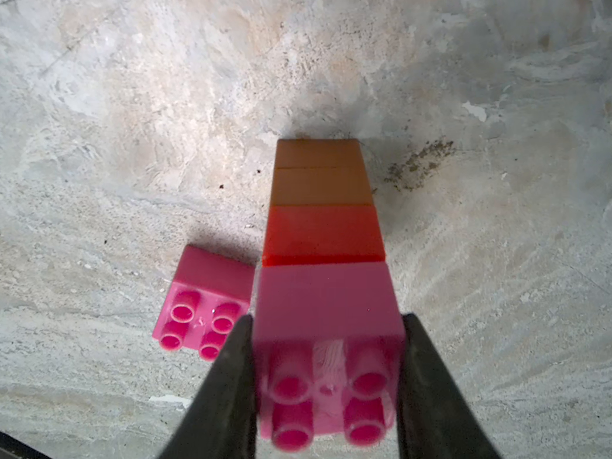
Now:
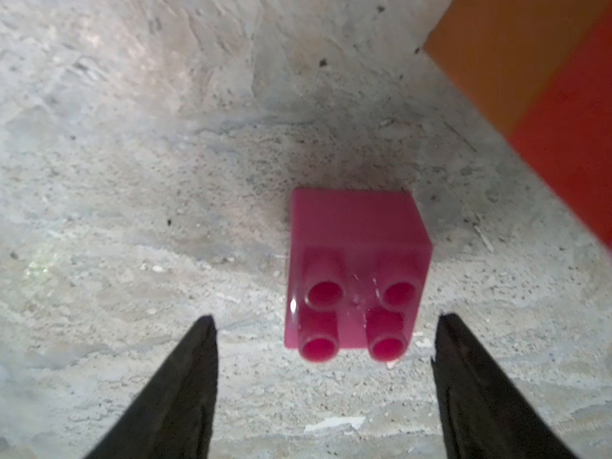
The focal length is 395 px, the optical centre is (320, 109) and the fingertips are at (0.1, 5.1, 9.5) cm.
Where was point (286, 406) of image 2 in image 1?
[141, 378]
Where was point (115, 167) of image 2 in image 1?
[84, 203]
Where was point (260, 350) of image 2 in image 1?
[136, 335]
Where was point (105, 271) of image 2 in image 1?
[53, 258]
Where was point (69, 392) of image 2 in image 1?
out of view
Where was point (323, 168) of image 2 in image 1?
[207, 239]
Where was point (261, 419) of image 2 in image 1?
[121, 383]
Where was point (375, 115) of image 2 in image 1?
[243, 220]
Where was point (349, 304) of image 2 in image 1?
[194, 322]
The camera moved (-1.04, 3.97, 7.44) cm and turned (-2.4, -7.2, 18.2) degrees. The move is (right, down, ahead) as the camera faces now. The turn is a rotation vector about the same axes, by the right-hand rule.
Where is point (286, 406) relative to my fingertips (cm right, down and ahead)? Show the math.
Match in image 1: (141, 378)
Lens distortion: small, but non-square pixels can throw off triangulation
Estimated depth ~ 13.7 cm
Right of the camera ~ -1.2 cm
Down from the camera ~ 9.6 cm
From the fingertips = (right, down, depth) - fingertips = (-1.2, 9.6, 13.7) - (0.1, 5.1, 9.5) = (-1.3, 4.5, 4.2) cm
Would the fingertips close on that exact spot? no
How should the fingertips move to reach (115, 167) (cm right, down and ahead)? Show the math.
Match in image 1: (84, 203)
Lens distortion: small, but non-square pixels can throw off triangulation
Estimated depth ~ 9.4 cm
Right of the camera = (x - centre x) * depth / focal length = (115 - 320) * 9.4 / 395 = -4.9 cm
Down from the camera = (y - centre y) * depth / focal length = (167 - 109) * 9.4 / 395 = 1.4 cm
From the fingertips = (right, down, depth) - fingertips = (-4.9, 1.4, 9.4) - (0.1, 5.1, 9.5) = (-5.0, -3.7, -0.1) cm
Would the fingertips close on that exact spot? no
